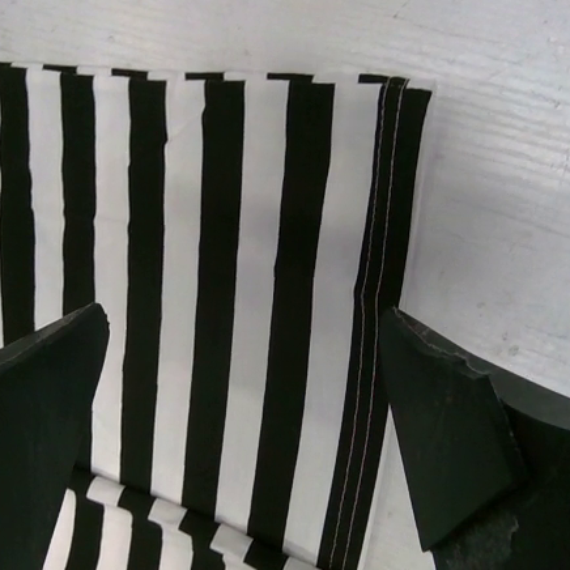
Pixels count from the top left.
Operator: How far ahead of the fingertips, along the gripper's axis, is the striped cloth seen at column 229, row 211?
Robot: ~3.3 inches.
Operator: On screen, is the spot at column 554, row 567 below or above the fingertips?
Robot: Below.
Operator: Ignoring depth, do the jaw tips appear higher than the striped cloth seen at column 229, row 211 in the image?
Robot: No.
